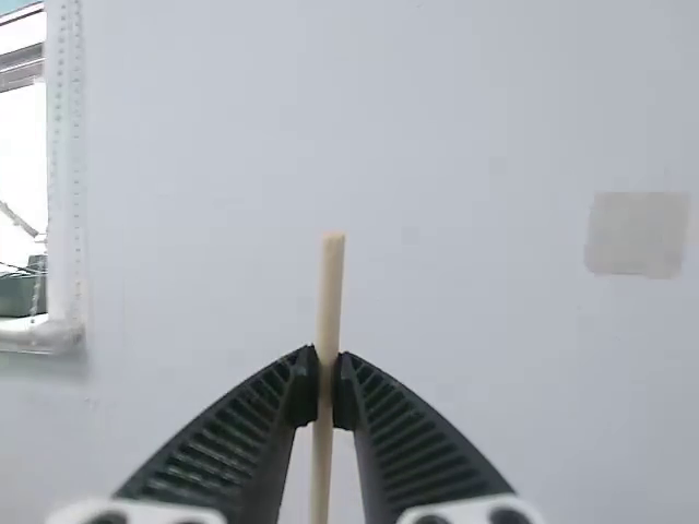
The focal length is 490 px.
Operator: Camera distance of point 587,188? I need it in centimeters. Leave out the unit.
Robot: 34.5
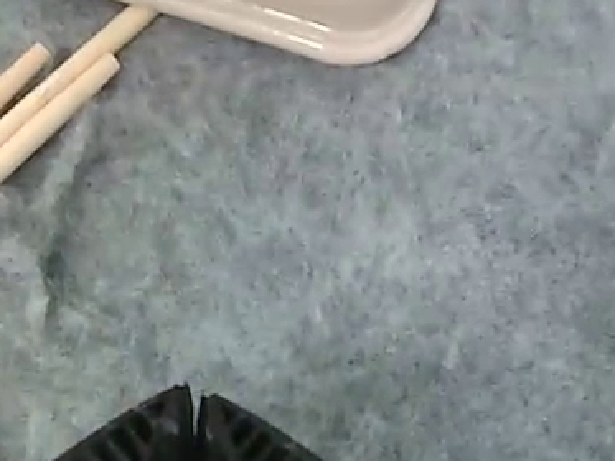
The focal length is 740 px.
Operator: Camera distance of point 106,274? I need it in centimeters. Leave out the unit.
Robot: 16.0
